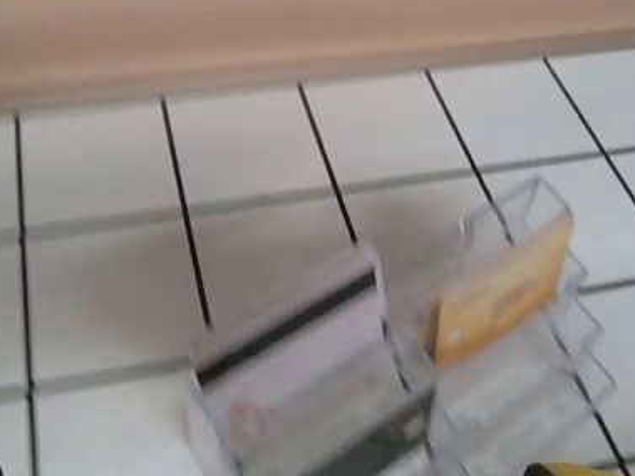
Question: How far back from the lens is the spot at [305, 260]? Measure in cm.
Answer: Close to 40.4 centimetres.

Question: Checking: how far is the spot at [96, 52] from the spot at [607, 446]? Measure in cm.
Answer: Roughly 40.4 centimetres in a straight line.

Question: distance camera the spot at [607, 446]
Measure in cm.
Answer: Maybe 36.7 centimetres.

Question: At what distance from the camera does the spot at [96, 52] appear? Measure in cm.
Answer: Its depth is about 45.6 centimetres.

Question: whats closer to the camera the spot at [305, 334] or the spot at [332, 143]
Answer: That would be the spot at [305, 334].

